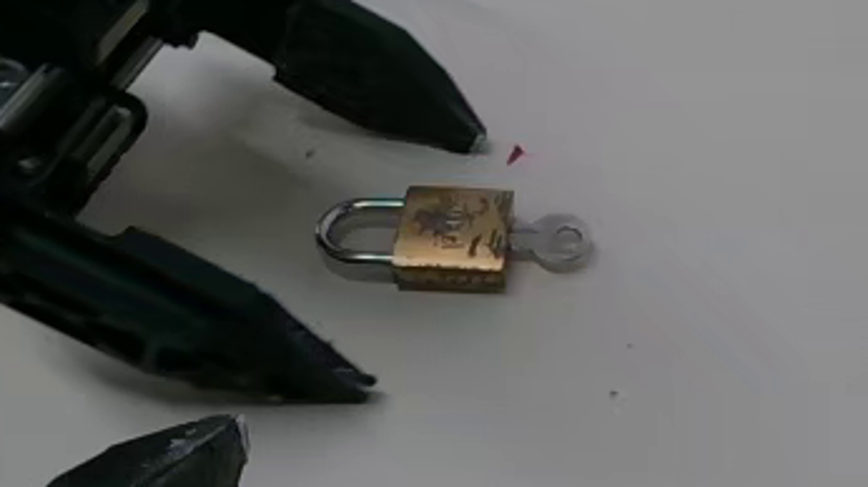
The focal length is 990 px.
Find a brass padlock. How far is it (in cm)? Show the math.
Pixel: (455, 242)
Edge pixels: (319, 239), (588, 239)
Apparent size = 588 − 319 = 269 px
True size ≈ 5.7 cm
Distance = focal length × true size / apparent size = 990 × 5.7 / 269 = 21.0 cm
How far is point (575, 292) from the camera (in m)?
0.202
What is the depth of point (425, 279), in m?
0.201
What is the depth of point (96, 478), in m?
0.080
